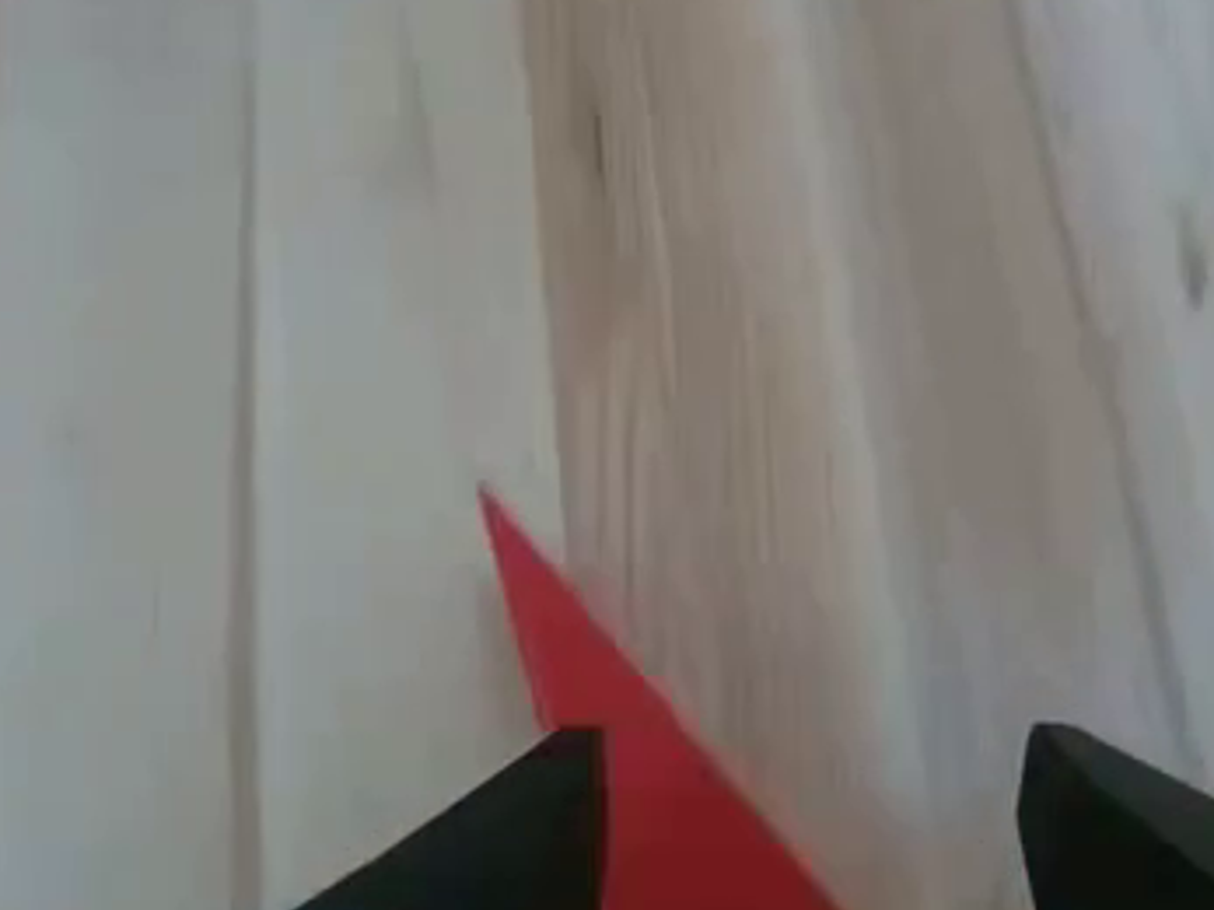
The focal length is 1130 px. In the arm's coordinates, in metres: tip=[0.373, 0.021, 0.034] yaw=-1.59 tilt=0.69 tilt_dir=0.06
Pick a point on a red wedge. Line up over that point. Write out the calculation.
Red wedge: pixel (648, 806)
Where the gripper would land: (820, 828)
Offset right in the picture ≈ -0.022 m
Offset up in the picture ≈ 0.003 m
Picture right, in the arm's axes = (cos(yaw), sin(yaw)) = (cos(-1.59), sin(-1.59)) = (-0.019, -1.000)
Picture up, in the arm's axes = (-sin(yaw), cos(yaw)) = (1.000, -0.019)
Move = offset right × picture right + offset up × picture up = -0.022 × (-0.019, -1.000) + 0.003 × (1.000, -0.019) = (0.003, 0.022) m
New position = tip + move = (0.373, 0.021) + (0.003, 0.022) = (0.376, 0.043) m
Distance to move = √(0.003² + 0.022²) = 0.022 m
Lined up before the move (within 0.02 m)? 0.022 ≥ 0.02, so no
